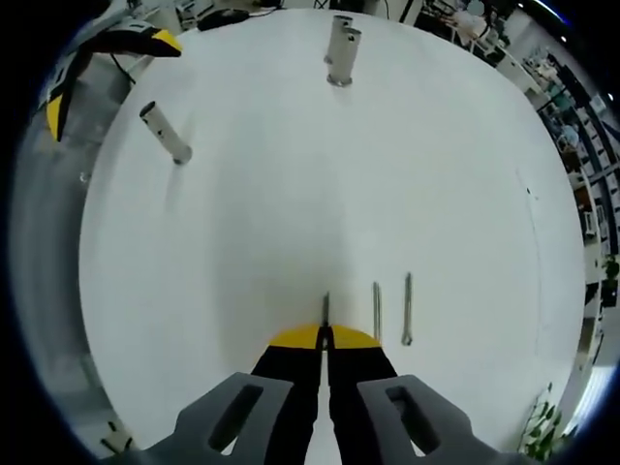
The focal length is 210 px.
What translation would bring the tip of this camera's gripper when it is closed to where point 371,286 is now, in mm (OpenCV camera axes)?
(30, -30, 3)

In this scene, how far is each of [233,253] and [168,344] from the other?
90 millimetres

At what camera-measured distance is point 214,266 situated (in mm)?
121

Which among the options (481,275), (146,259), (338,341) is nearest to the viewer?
(338,341)

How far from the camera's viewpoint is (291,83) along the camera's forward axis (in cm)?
16.0

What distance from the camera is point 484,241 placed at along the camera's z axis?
0.147 m

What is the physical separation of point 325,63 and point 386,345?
0.919 feet

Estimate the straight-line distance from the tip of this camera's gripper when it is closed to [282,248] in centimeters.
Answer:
6.1

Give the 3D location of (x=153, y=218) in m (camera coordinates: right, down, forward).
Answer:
(-0.129, -0.014, 0.121)

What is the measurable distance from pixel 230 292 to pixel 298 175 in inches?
3.58

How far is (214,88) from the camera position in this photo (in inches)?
6.00

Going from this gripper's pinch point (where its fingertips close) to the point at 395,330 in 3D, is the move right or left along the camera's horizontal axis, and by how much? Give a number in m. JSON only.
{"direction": "right", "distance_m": 0.048}

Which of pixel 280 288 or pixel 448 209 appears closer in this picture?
pixel 280 288

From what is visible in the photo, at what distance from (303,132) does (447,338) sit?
7.89 inches

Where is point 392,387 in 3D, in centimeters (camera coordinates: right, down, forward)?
(2.4, 4.8, 5.0)

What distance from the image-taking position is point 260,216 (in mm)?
130

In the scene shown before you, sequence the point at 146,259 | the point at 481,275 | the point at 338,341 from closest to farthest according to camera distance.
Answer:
the point at 338,341, the point at 146,259, the point at 481,275

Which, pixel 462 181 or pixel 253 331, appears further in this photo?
pixel 462 181

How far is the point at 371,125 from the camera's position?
0.512 ft

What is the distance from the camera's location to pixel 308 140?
0.146 metres

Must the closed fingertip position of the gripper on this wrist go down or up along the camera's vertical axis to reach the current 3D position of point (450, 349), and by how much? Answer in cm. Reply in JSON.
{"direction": "down", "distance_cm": 3.0}

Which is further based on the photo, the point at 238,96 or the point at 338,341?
the point at 238,96

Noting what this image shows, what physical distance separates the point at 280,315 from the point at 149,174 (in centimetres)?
16.1

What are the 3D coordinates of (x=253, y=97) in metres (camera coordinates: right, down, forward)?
(-0.061, -0.130, 0.152)

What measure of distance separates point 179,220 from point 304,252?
0.310ft

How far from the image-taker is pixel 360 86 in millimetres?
168

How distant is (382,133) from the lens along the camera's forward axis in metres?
0.155
